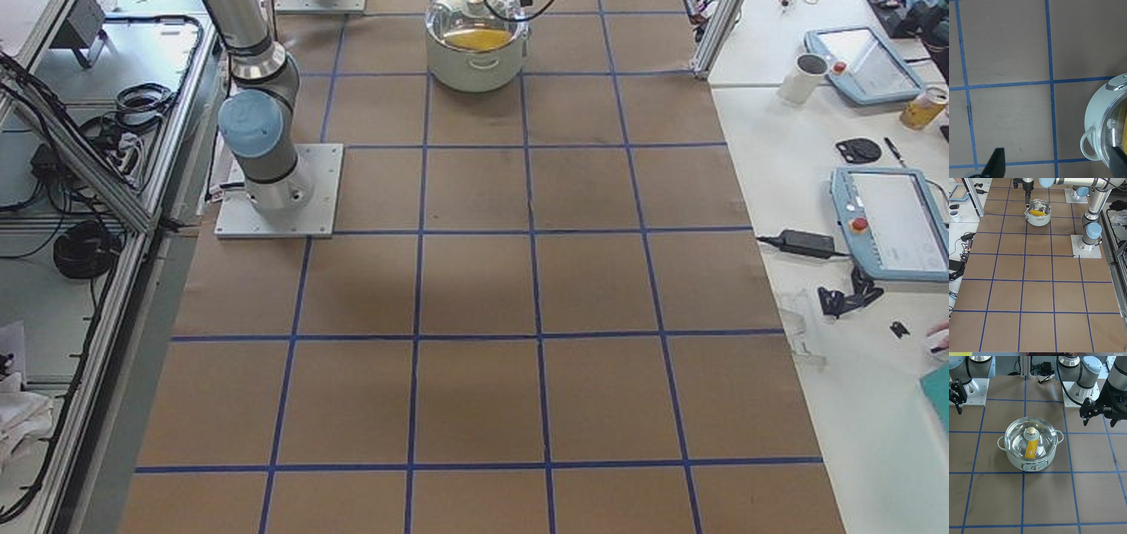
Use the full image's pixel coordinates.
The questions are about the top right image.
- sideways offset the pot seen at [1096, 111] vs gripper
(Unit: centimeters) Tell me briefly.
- Close to 10.8 centimeters right.
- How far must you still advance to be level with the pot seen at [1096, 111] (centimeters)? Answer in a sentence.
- I'd say 22.3 centimeters.
